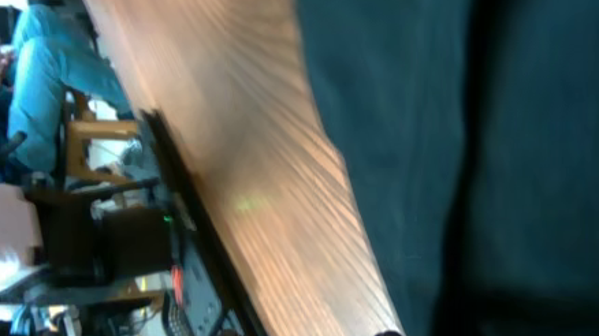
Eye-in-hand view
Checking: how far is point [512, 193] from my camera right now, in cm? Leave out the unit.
17.9
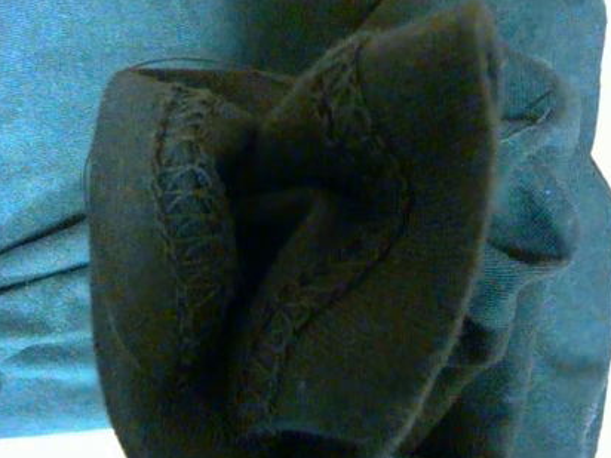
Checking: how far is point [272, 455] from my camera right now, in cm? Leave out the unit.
7.8
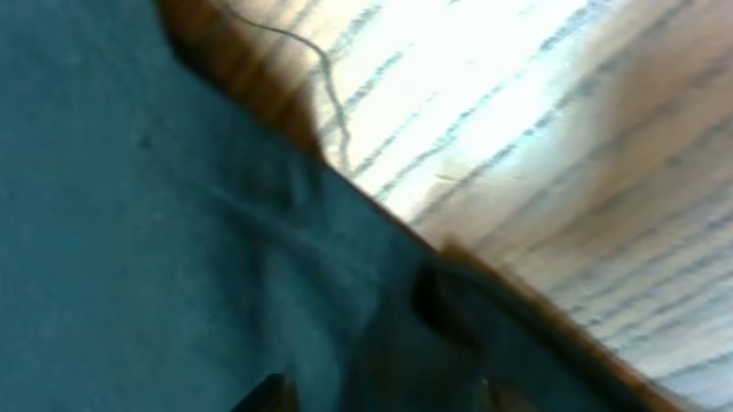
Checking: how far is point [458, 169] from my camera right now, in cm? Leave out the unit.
11.8
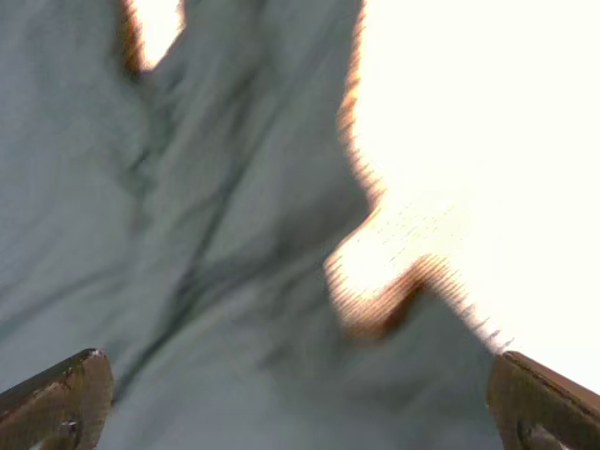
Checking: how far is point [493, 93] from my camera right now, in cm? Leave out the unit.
25.6
